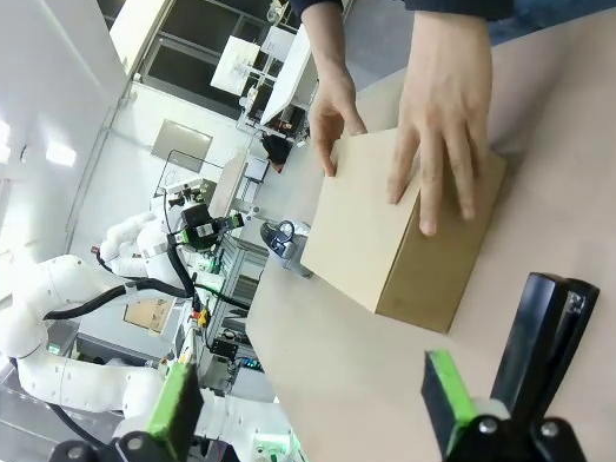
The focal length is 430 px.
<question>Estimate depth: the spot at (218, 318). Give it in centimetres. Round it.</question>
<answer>roughly 222 centimetres</answer>
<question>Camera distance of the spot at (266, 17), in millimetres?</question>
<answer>roughly 5784 millimetres</answer>
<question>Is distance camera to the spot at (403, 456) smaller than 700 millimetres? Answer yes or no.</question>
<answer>yes</answer>
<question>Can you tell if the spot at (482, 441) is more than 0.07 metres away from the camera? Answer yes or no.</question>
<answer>yes</answer>
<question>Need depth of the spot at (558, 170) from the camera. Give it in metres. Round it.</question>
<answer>roughly 0.32 metres</answer>
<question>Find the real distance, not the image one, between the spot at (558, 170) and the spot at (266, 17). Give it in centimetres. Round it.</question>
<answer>roughly 635 centimetres</answer>
